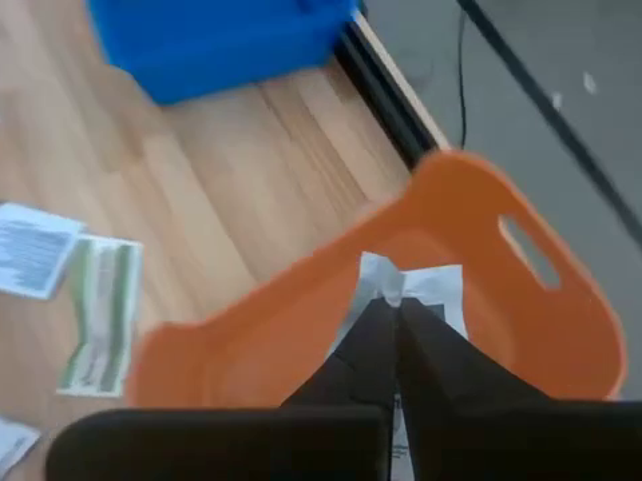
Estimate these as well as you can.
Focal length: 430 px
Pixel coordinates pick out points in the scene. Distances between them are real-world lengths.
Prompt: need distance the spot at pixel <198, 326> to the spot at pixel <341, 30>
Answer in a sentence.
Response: From the spot at pixel <198, 326> to the spot at pixel <341, 30> it is 209 millimeters.

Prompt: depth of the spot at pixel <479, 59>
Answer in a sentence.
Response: The distance between the lens and the spot at pixel <479, 59> is 1445 millimeters.

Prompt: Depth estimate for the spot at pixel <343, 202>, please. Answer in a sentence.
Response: Looking through the camera, the spot at pixel <343, 202> is about 291 millimeters away.

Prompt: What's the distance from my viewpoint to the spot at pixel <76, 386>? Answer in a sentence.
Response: The spot at pixel <76, 386> lies at roughly 236 millimeters from the camera.

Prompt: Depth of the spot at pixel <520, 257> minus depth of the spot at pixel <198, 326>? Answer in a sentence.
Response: Along the optical axis, the spot at pixel <520, 257> lies beyond the spot at pixel <198, 326> by 31 millimeters.

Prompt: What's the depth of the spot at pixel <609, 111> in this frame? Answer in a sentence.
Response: Measured from the camera, the spot at pixel <609, 111> is 1441 millimeters away.

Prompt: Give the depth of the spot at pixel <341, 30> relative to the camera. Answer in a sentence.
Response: Measured from the camera, the spot at pixel <341, 30> is 285 millimeters away.

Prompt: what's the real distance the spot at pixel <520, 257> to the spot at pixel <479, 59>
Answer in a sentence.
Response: The actual distance between the spot at pixel <520, 257> and the spot at pixel <479, 59> is close to 1433 millimeters.

